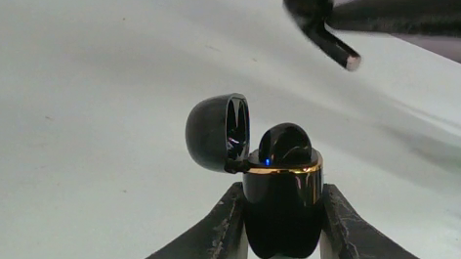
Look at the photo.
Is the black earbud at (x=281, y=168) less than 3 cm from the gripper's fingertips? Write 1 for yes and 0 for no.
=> 0
